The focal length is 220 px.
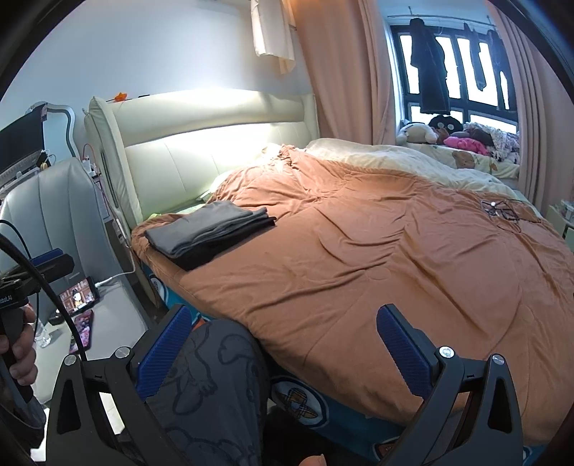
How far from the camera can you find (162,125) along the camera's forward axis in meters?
0.887

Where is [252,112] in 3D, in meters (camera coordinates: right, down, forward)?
(-0.231, -0.896, 1.354)

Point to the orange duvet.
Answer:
(377, 257)

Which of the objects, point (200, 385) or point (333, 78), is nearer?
point (200, 385)

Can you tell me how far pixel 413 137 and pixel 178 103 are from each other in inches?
61.56

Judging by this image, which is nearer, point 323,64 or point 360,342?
point 360,342

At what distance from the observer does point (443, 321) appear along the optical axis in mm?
312

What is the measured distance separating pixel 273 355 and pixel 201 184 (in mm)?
982

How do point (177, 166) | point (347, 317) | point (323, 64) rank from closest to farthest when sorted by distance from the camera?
point (347, 317) → point (177, 166) → point (323, 64)

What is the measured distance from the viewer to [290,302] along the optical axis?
418mm

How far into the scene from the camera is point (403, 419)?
0.648 ft

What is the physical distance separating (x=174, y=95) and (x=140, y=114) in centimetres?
22.7

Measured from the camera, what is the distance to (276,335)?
347 millimetres

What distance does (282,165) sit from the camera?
1.168 metres

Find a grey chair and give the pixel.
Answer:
(47, 211)

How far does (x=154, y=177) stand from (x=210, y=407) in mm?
971

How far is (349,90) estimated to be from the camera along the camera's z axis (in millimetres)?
1389

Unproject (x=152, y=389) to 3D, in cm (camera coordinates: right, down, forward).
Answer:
(-4.8, 5.1, 6.1)

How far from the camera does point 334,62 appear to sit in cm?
131.5
